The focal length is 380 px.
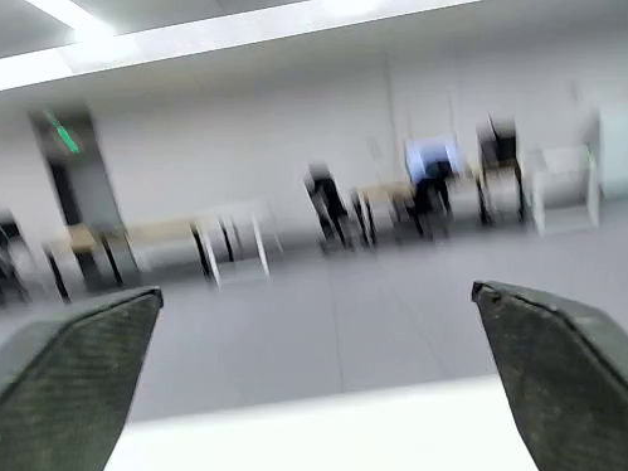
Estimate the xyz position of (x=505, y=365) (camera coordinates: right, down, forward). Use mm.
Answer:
(43, 29, 82)

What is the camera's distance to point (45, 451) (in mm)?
61

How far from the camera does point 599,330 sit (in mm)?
61

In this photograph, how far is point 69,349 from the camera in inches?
2.65

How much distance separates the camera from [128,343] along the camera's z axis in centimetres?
8.5

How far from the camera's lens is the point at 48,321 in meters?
0.071

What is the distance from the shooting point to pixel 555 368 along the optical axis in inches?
2.56

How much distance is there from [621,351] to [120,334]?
9.3cm

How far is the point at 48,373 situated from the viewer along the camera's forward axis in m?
0.063

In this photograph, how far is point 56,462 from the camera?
0.206 ft

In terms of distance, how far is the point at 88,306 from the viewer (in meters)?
0.082

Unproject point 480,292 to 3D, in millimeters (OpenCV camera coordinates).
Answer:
(43, 15, 96)

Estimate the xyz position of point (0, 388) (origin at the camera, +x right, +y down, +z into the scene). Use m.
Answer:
(-0.046, 0.023, 0.057)
